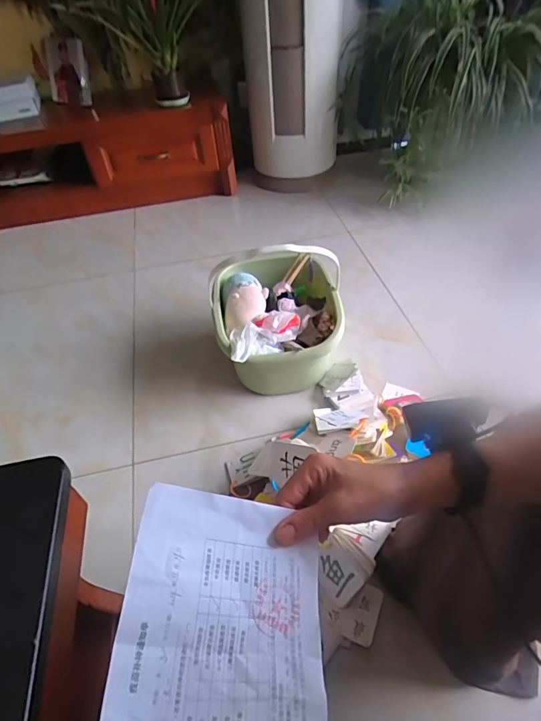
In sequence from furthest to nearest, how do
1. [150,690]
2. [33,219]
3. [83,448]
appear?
[33,219] → [83,448] → [150,690]

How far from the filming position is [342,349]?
1.163 meters

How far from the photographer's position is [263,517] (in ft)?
1.154

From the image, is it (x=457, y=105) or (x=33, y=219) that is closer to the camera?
(x=457, y=105)

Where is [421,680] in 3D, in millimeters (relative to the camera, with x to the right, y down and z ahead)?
(239, 505, 677)

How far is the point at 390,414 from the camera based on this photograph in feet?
3.256

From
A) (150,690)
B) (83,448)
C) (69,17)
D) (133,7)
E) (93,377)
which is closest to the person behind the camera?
(150,690)

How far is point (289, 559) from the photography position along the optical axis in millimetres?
349

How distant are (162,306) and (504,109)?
127.6 cm

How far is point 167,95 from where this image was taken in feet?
4.717

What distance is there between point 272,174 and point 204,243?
0.444 m

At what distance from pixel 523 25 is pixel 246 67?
0.899m

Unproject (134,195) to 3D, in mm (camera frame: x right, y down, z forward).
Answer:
(-530, -644, 1672)

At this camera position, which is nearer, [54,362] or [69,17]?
[54,362]

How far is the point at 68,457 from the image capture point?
97.6 cm

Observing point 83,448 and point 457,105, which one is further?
point 457,105

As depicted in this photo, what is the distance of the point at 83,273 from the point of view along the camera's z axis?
1470 millimetres

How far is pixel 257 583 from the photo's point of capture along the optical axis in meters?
0.329

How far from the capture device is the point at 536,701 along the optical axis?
63.9cm

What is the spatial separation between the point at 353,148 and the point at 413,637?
172.3 centimetres

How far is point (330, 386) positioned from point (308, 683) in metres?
0.779

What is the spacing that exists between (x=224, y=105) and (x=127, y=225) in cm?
54.1

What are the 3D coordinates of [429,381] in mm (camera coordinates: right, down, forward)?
(435, 57, 1170)
